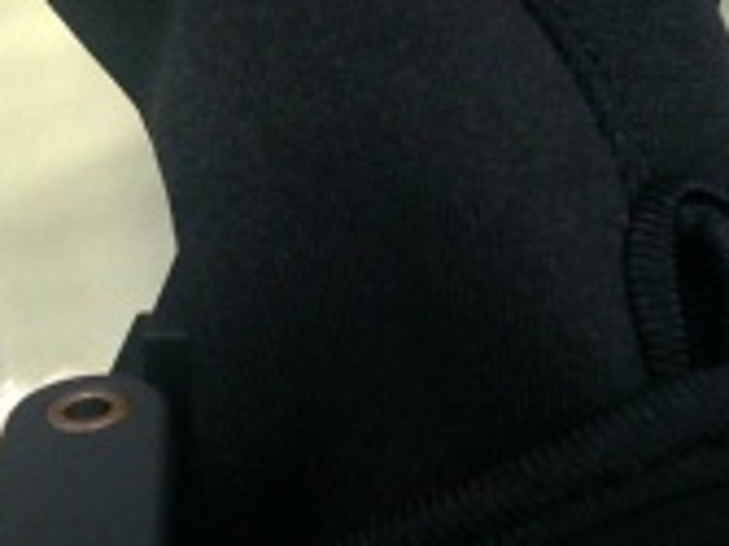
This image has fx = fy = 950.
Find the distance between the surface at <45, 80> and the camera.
~22.3 centimetres.

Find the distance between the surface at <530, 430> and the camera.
~7.0 centimetres.

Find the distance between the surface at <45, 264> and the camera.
~21.2 centimetres.

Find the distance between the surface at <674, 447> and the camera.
~6.8 centimetres.

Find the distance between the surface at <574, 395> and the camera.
~6.9 centimetres.

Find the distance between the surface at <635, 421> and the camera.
~6.8 centimetres.

